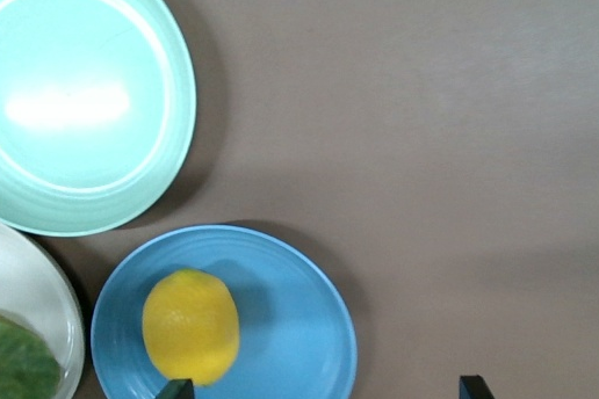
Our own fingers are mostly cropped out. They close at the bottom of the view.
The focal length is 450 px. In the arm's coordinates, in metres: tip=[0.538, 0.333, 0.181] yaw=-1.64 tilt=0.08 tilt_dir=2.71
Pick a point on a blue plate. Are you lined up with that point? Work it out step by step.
Blue plate: pixel (287, 386)
Going straight down, the gripper lands at: (348, 254)
Error right in the picture ≈ -0.049 m
Error up in the picture ≈ -0.106 m
Picture right, in the arm's axes = (cos(yaw), sin(yaw)) = (cos(-1.64), sin(-1.64)) = (-0.069, -0.998)
Picture up, in the arm's axes = (-sin(yaw), cos(yaw)) = (0.998, -0.069)
Move = error right · picture right + error up · picture up = -0.049 · (-0.069, -0.998) + (-0.106) · (0.998, -0.069) = (-0.102, 0.056) m
New position = tip + move = (0.538, 0.333) + (-0.102, 0.056) = (0.436, 0.389) m
Length of the move = √((-0.102)² + 0.056²) = 0.116 m
Lined up (within 0.02 m)? 0.116 ≥ 0.02, so no
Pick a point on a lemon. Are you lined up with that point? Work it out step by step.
Lemon: pixel (190, 317)
Going straight down, the gripper lands at: (348, 254)
Error right in the picture ≈ -0.098 m
Error up in the picture ≈ -0.025 m
Picture right, in the arm's axes = (cos(yaw), sin(yaw)) = (cos(-1.64), sin(-1.64)) = (-0.069, -0.998)
Picture up, in the arm's axes = (-sin(yaw), cos(yaw)) = (0.998, -0.069)
Move = error right · picture right + error up · picture up = -0.098 · (-0.069, -0.998) + (-0.025) · (0.998, -0.069) = (-0.018, 0.100) m
New position = tip + move = (0.538, 0.333) + (-0.018, 0.100) = (0.520, 0.433) m
Length of the move = √((-0.018)² + 0.100²) = 0.102 m
Lined up (within 0.02 m)? 0.102 ≥ 0.02, so no
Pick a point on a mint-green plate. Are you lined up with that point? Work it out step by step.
Mint-green plate: pixel (91, 84)
Going straight down, the gripper lands at: (348, 254)
Error right in the picture ≈ -0.174 m
Error up in the picture ≈ 0.125 m
Picture right, in the arm's axes = (cos(yaw), sin(yaw)) = (cos(-1.64), sin(-1.64)) = (-0.069, -0.998)
Picture up, in the arm's axes = (-sin(yaw), cos(yaw)) = (0.998, -0.069)
Move = error right · picture right + error up · picture up = -0.174 · (-0.069, -0.998) + 0.125 · (0.998, -0.069) = (0.137, 0.165) m
New position = tip + move = (0.538, 0.333) + (0.137, 0.165) = (0.675, 0.498) m
Length of the move = √(0.137² + 0.165²) = 0.214 m
Lined up (within 0.02 m)? 0.214 ≥ 0.02, so no
